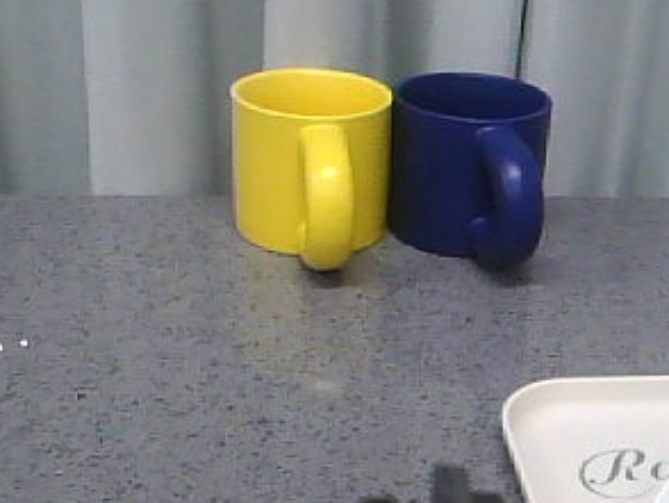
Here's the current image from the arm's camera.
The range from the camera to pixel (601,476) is 43 centimetres.
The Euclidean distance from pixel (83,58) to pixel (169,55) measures 5 centimetres.
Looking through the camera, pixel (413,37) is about 68 centimetres away.
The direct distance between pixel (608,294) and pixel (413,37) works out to 20 centimetres.
